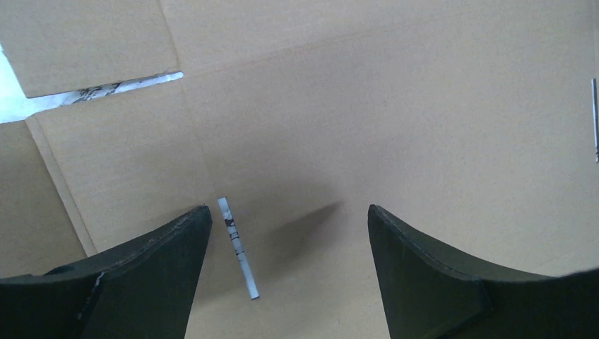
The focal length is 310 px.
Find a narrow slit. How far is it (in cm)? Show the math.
Location: (236, 246)
Opposite edges: (221, 197), (256, 299)
Size in pixels = sqrt((256 - 221)^2 + (299 - 197)^2) = 108 px
Physical size: about 6.0 cm
Depth = focal length * physical size / size in pixels = 310 * 6.0 / 108 = 17.2 cm
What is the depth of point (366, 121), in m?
0.169
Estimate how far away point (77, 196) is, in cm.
13.8
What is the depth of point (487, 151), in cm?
19.4
